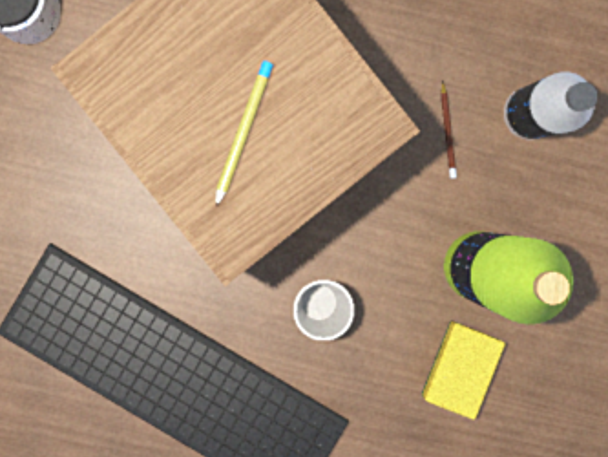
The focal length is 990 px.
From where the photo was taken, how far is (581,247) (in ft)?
4.125

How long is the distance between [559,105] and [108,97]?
48.4cm

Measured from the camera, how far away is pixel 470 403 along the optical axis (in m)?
1.222

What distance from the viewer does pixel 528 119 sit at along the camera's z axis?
115.0 centimetres

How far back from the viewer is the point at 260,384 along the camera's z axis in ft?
4.020

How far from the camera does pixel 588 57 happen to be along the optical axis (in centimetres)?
125.1

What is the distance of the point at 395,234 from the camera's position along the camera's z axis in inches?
49.03

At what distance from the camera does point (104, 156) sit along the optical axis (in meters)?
1.225

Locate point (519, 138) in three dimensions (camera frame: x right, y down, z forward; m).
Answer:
(0.269, -0.113, 1.249)

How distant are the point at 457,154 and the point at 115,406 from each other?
0.533m

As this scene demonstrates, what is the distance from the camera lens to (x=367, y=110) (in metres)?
0.942

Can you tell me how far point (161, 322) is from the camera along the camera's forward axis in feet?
3.993

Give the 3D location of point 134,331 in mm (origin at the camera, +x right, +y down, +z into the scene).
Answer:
(-211, 128, 1216)

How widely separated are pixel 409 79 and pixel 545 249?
0.334 m

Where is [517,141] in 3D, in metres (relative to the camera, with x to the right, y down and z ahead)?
(0.267, -0.109, 1.249)
